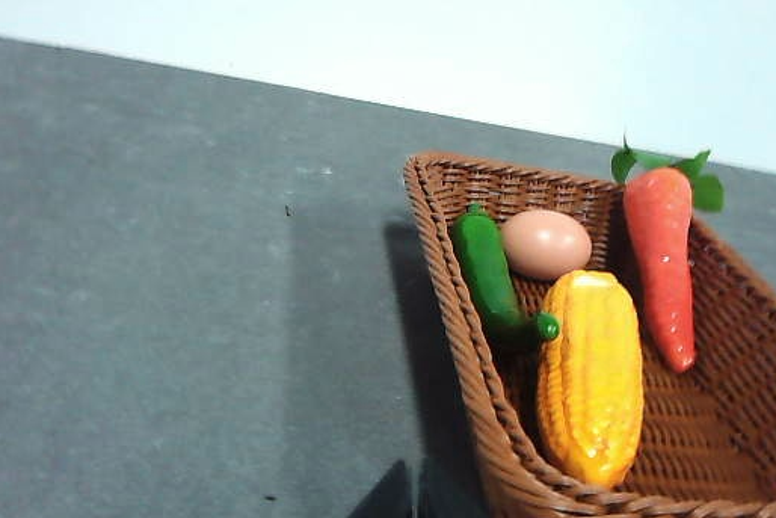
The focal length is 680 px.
Q: Which half of the frame is the worse place to drop a tool that must not touch the carrot, right or left? Return JSON.
A: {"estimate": "right"}
Q: Suppose the picture were reflected as in a mirror. Where would the carrot sit relative to the gripper, left or right? Return JSON.
A: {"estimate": "left"}
Q: Should a stitched panorama frame go on the left or right edge to reveal more space on the corn's side of the gripper? Return JSON.
A: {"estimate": "right"}
